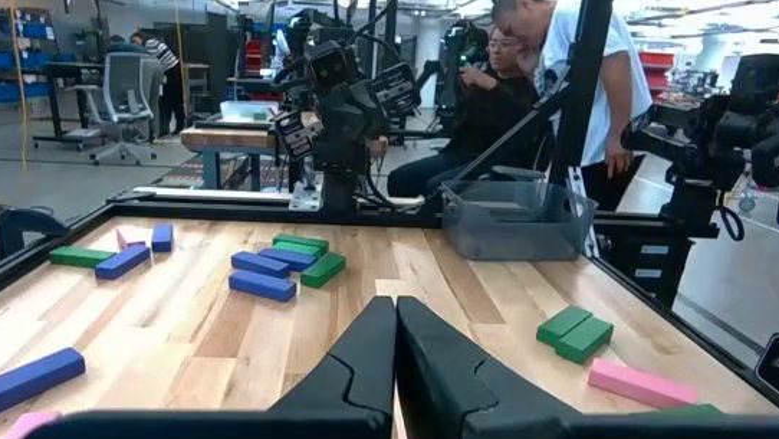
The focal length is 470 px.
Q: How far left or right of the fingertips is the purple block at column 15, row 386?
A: It's 260 millimetres left.
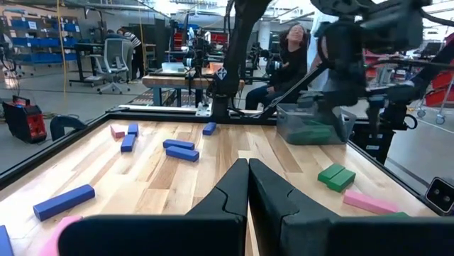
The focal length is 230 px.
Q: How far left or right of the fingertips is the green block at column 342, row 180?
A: It's 208 millimetres right.
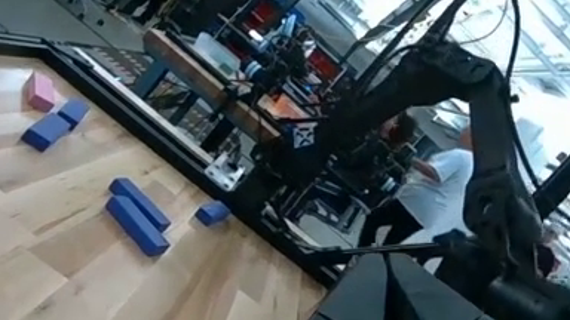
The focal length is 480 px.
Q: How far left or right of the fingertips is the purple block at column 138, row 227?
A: It's 221 millimetres left.
